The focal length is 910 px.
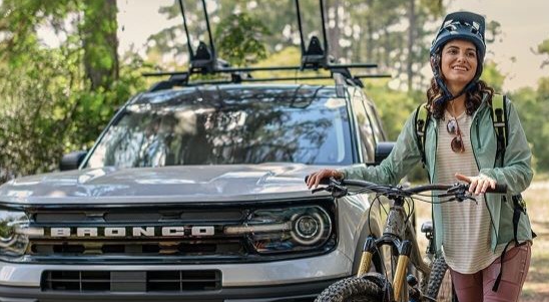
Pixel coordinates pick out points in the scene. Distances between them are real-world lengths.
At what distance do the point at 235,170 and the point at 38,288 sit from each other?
115 centimetres

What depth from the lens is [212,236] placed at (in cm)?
427

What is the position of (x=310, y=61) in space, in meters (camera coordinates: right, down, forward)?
(0.26, -0.64, 6.52)

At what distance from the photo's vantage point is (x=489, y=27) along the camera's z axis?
50.2 meters

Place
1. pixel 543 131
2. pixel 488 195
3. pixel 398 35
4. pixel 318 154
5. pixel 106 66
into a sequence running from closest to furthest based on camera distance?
1. pixel 488 195
2. pixel 318 154
3. pixel 106 66
4. pixel 543 131
5. pixel 398 35

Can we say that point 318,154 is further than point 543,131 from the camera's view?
No

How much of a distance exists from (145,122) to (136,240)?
169 centimetres

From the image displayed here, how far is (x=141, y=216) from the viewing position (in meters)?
4.36

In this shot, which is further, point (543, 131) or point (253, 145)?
point (543, 131)

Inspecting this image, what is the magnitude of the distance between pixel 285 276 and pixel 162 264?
580 millimetres

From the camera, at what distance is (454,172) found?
4.01m

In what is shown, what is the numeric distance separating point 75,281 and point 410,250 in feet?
5.33

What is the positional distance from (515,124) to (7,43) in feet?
22.3

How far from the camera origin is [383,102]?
39501 millimetres

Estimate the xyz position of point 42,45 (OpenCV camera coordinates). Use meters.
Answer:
(-2.32, -1.05, 9.30)

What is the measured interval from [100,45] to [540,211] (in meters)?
12.5

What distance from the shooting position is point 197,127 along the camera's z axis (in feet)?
18.8

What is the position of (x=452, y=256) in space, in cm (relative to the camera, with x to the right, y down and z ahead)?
(79, 47, 396)

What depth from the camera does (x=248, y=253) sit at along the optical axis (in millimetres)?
4280

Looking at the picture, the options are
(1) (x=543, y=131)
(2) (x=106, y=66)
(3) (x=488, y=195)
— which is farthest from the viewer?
(1) (x=543, y=131)

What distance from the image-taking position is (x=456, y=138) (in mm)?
3995

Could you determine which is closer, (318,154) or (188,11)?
(318,154)

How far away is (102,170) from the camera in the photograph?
5.25 metres
